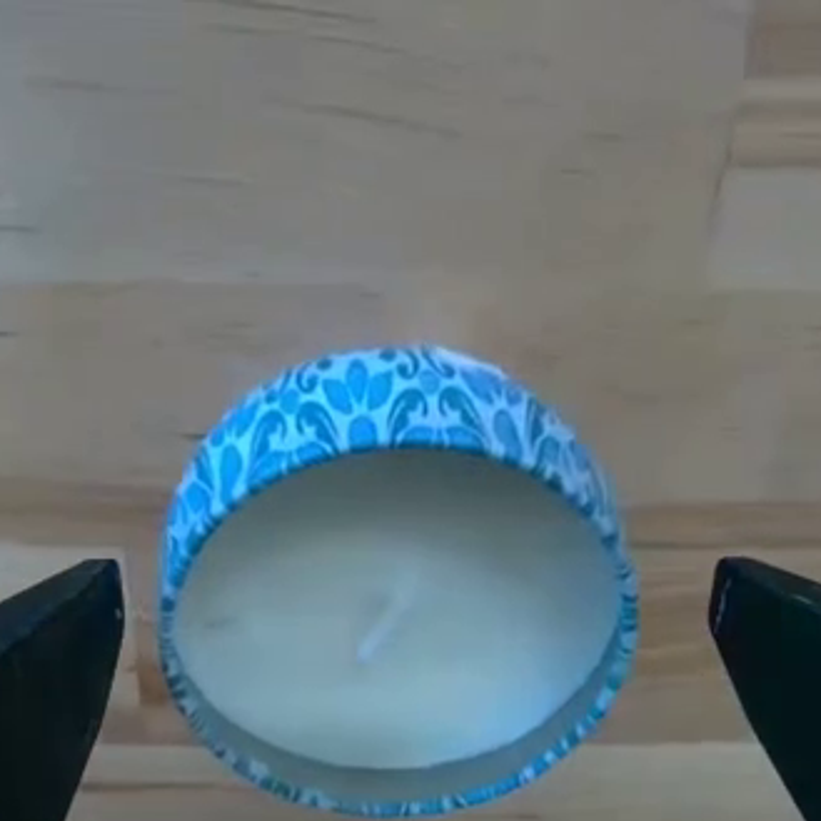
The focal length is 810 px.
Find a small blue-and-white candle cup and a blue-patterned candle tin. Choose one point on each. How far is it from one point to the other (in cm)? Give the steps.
Small blue-and-white candle cup: at (400, 575), depth: about 10.7 cm
Blue-patterned candle tin: at (395, 398), depth: about 9.6 cm
Gap across the image: about 2.3 cm
Depth gap = 10.7 - 9.6 = 1.1 cm
Distance = sqrt(gap across the image^2 + depth gap^2) = sqrt(2.3^2 + 1.1^2) = 2.5 cm
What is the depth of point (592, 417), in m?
0.129
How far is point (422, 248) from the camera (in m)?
0.116
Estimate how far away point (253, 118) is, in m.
0.108
